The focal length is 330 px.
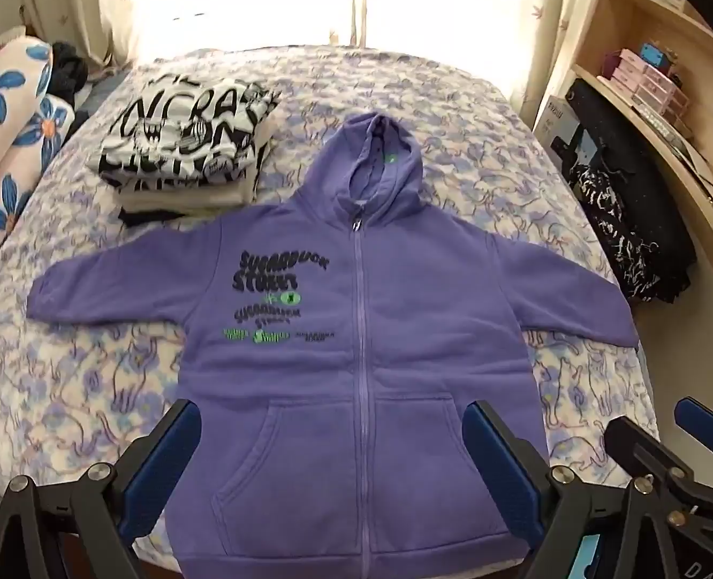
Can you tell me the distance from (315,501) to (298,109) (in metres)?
0.801

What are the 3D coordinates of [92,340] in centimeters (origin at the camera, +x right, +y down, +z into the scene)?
(-40.4, 7.1, 38.2)

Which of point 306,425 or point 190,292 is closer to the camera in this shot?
point 306,425

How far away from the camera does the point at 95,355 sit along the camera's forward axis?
1.216ft

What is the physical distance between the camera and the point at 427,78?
903 millimetres

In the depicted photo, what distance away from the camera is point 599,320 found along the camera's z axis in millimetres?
497

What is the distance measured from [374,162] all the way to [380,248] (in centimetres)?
20.9

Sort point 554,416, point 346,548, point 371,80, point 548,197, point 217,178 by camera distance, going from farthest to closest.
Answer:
1. point 371,80
2. point 548,197
3. point 217,178
4. point 554,416
5. point 346,548

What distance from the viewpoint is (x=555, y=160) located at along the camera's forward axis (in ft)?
3.652

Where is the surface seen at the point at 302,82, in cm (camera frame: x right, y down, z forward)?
(-14.3, -60.4, 81.1)

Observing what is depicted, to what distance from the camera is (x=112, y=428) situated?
0.317 metres

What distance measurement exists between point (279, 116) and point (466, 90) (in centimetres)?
63.6

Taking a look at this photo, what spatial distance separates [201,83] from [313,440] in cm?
66.8

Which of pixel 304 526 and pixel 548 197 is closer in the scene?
pixel 304 526

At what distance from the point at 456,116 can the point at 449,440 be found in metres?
0.797

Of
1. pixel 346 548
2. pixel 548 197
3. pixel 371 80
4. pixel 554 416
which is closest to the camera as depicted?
pixel 346 548

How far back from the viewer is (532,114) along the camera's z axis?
44.78 inches

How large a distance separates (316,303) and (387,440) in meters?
0.209

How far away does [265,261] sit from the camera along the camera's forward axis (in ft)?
1.594

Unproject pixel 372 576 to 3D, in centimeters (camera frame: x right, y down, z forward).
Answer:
(2.6, 30.3, 25.1)

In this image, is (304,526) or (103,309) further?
(103,309)

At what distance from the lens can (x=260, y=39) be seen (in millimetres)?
1040

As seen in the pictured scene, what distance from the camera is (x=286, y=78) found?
32.29 inches
